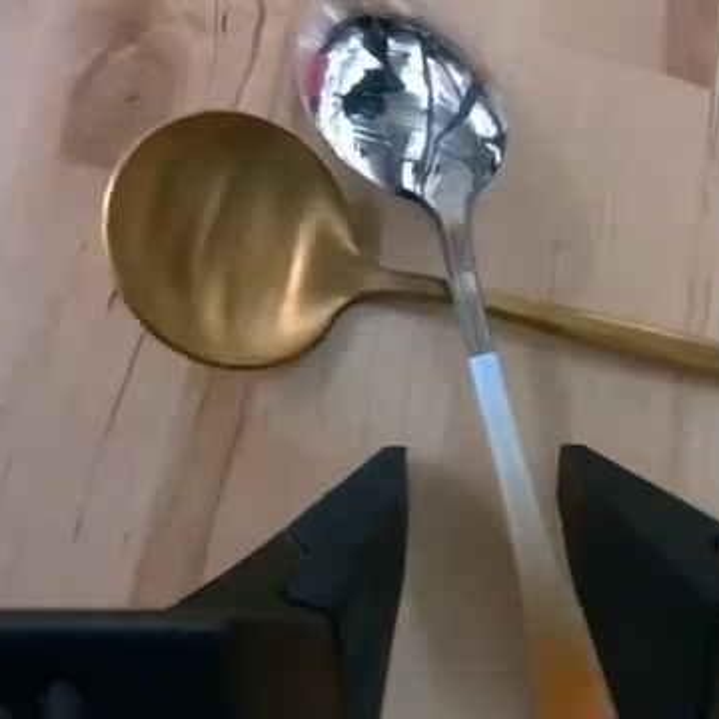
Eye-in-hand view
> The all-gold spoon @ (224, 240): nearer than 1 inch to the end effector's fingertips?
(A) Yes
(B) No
B
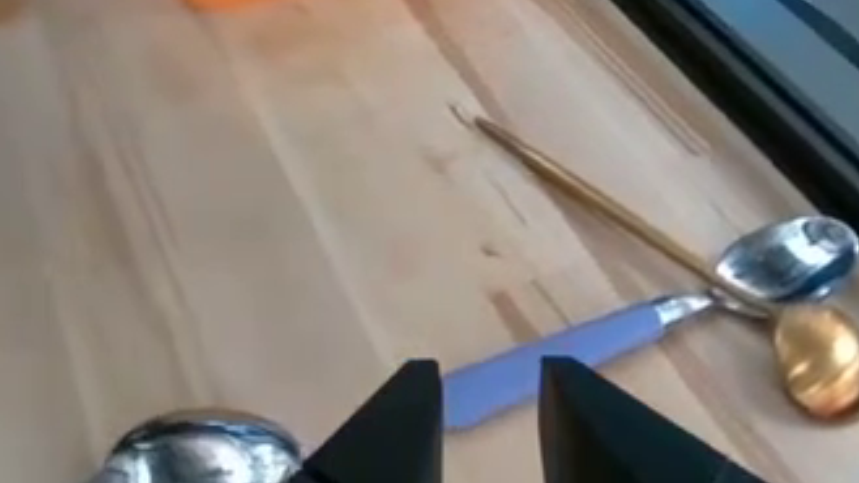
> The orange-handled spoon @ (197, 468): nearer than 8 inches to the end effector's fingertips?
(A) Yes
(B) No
A
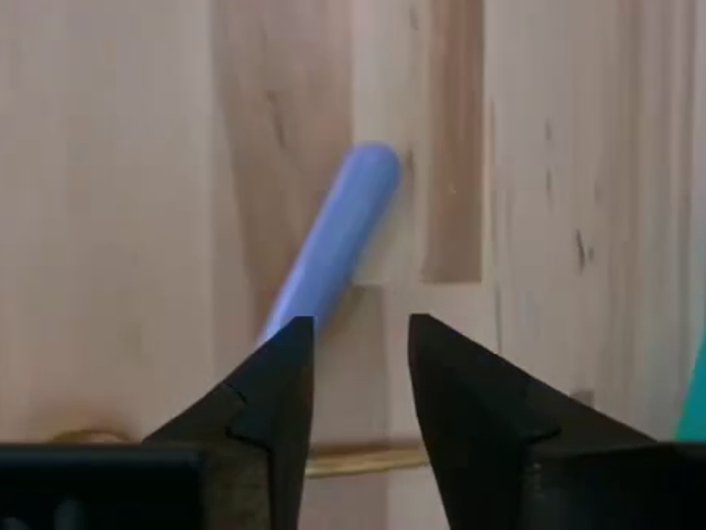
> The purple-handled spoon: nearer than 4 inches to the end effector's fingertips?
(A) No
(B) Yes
B
